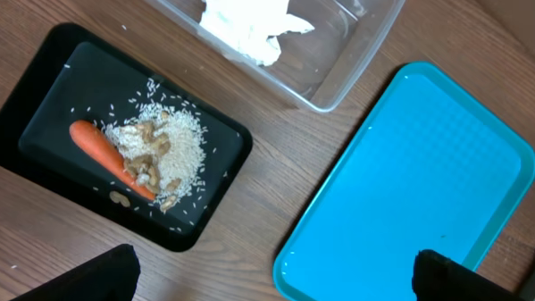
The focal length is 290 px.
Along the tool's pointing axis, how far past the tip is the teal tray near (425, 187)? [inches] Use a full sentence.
The remaining forward travel before the fingers are even with the teal tray near (425, 187) is 12.9 in.
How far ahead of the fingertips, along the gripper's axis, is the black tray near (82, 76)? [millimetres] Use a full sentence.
In the pointing direction, the distance still to close between the jaws and the black tray near (82, 76) is 307 mm.
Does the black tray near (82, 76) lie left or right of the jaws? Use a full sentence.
The black tray near (82, 76) lies to the gripper's left.
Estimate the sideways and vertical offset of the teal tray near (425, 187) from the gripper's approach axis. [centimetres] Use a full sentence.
The sideways and vertical offset from the gripper's axis to the teal tray near (425, 187) is 23.8 cm to the right and 17.4 cm down.
